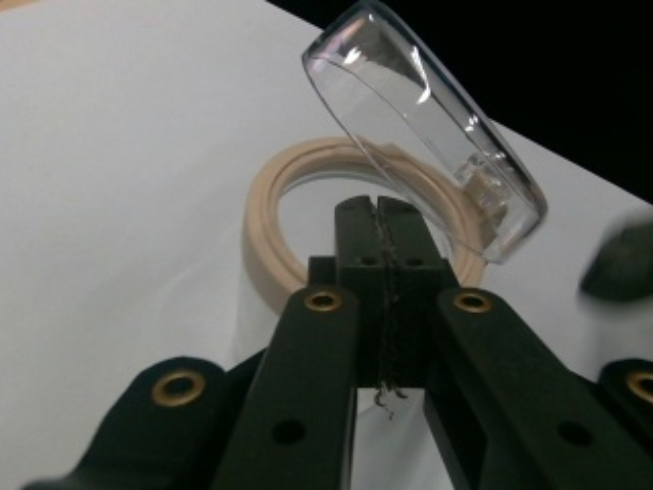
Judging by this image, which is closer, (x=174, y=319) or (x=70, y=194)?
(x=174, y=319)

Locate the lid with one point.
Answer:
(421, 133)

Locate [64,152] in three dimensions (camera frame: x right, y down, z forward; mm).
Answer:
(-150, -53, 258)

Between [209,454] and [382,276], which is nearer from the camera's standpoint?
[209,454]

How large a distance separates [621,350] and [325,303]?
0.806 feet

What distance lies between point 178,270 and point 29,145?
0.121 m

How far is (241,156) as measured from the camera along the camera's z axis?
0.284 metres

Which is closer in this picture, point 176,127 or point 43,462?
point 43,462

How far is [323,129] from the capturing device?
12.46 inches

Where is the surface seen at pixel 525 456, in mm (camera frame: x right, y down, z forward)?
(21, 23, 46)

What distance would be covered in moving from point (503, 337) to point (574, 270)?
253 millimetres

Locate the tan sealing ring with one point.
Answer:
(268, 217)

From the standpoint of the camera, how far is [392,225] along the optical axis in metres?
0.102

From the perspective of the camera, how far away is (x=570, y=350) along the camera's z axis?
0.242 m

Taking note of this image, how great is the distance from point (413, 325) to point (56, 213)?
0.217m

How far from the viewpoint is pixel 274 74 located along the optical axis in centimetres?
34.6

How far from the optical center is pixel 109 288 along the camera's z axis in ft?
0.696

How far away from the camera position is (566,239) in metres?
0.296

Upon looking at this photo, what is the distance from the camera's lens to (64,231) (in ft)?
0.742
